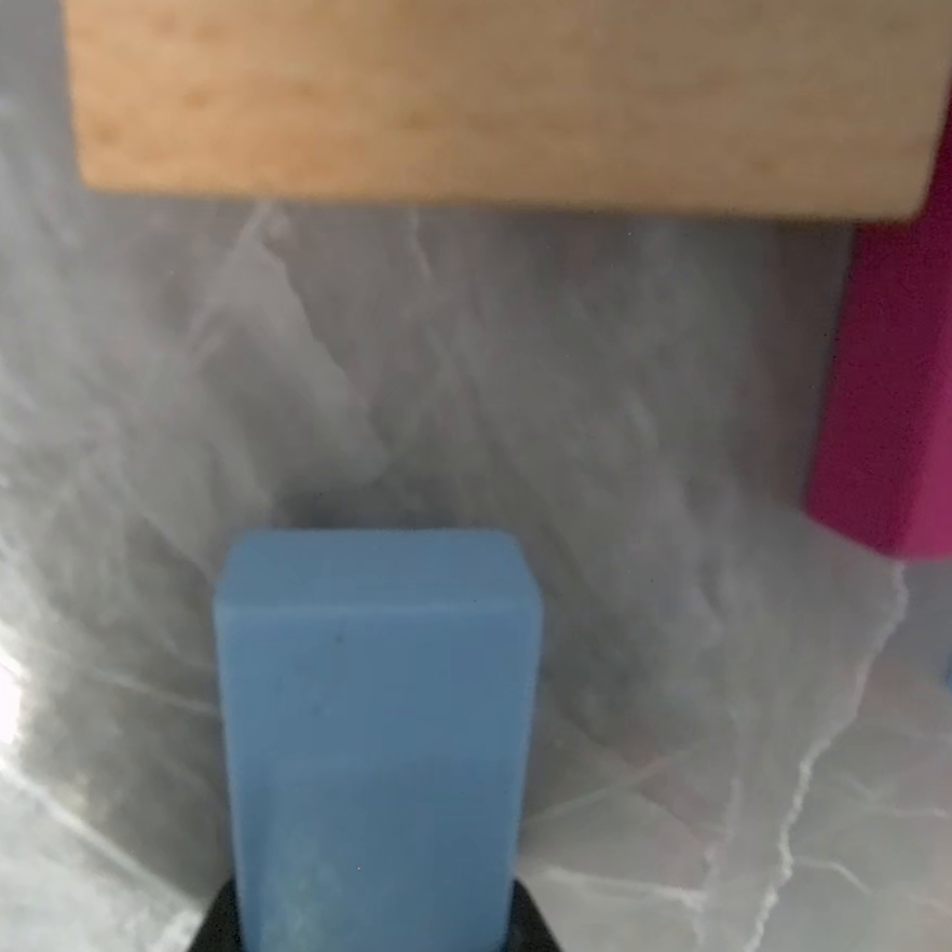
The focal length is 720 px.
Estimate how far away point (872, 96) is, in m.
0.063
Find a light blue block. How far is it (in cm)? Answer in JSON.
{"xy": [377, 633], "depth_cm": 6.4}
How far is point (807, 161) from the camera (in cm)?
6.4
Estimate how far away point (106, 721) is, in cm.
8.3
